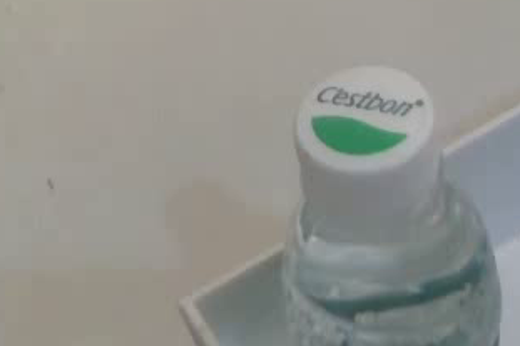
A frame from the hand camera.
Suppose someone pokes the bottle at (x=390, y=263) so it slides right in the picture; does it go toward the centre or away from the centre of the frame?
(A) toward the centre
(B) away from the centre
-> B
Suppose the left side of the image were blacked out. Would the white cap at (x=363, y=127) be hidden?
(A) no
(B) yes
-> A
